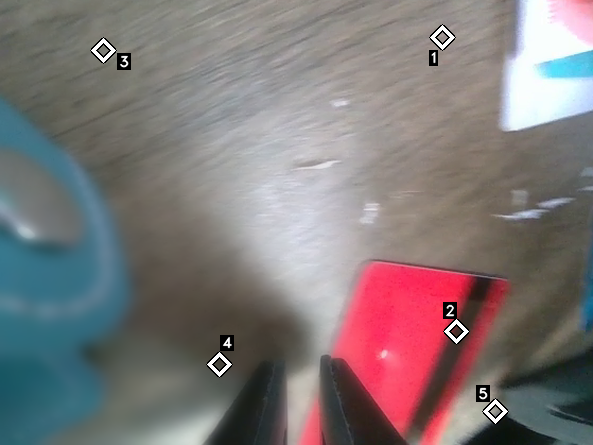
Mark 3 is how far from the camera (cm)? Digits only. 6.2
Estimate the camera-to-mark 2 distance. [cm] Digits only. 12.0
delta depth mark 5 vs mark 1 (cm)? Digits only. 6.1
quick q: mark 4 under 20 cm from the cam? Yep.
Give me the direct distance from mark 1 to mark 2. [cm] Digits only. 8.0
